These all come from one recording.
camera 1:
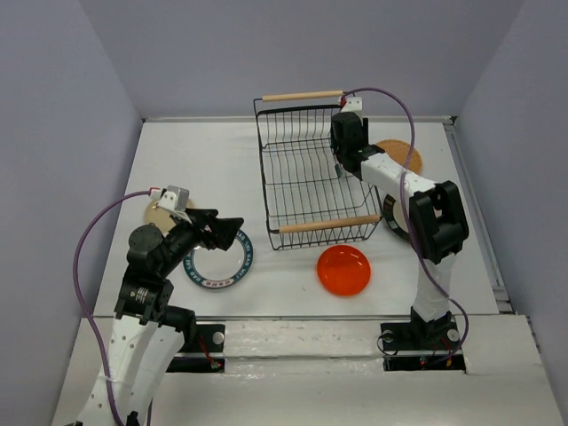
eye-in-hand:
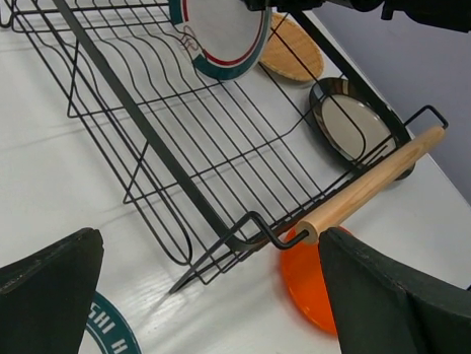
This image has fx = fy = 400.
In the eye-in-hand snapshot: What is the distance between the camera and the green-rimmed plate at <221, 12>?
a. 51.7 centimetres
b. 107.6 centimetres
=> a
